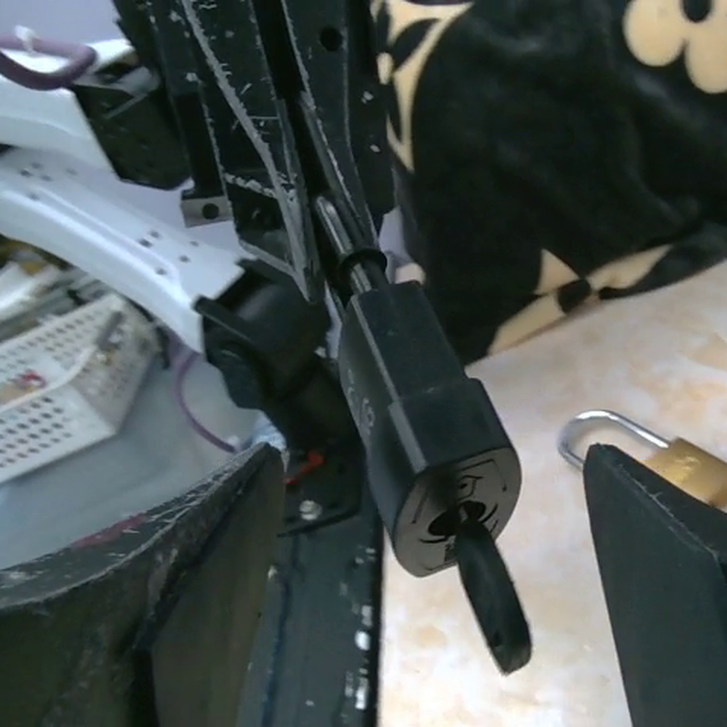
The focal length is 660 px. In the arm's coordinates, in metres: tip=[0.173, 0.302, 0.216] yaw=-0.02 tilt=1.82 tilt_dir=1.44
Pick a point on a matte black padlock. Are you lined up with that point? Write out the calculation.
Matte black padlock: pixel (430, 409)
Where the gripper would land if lowered straight down: (439, 458)
Gap right in the image ≈ 0.008 m
Gap up in the image ≈ -0.014 m (as if seen from straight overhead; perspective puts the point's pixel above the landing spot)
Image right, in the arm's axes = (cos(yaw), sin(yaw)) = (cos(-0.02), sin(-0.02)) = (1.000, -0.020)
Image up, in the arm's axes = (-sin(yaw), cos(yaw)) = (0.020, 1.000)
Move = gap right × image right + gap up × image up = 0.008 × (1.000, -0.020) + (-0.014) × (0.020, 1.000) = (0.008, -0.014) m
Target = tip + move = (0.173, 0.302) + (0.008, -0.014) = (0.181, 0.288) m
Length of the move = √(0.008² + (-0.014)²) = 0.016 m
Lined up (within 0.02 m)? 0.016 < 0.02, so yes
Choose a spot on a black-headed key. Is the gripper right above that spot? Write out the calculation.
Black-headed key: pixel (492, 604)
Where the gripper would land if lowered straight down: (439, 458)
Gap right in the image ≈ 0.009 m
Gap up in the image ≈ -0.037 m
Image right, in the arm's axes = (cos(yaw), sin(yaw)) = (cos(-0.02), sin(-0.02)) = (1.000, -0.020)
Image up, in the arm's axes = (-sin(yaw), cos(yaw)) = (0.020, 1.000)
Move = gap right × image right + gap up × image up = 0.009 × (1.000, -0.020) + (-0.037) × (0.020, 1.000) = (0.008, -0.037) m
Target = tip + move = (0.173, 0.302) + (0.008, -0.037) = (0.181, 0.265) m
Length of the move = √(0.008² + (-0.037)²) = 0.038 m
Lined up (within 0.02 m)? 0.038 ≥ 0.02, so no
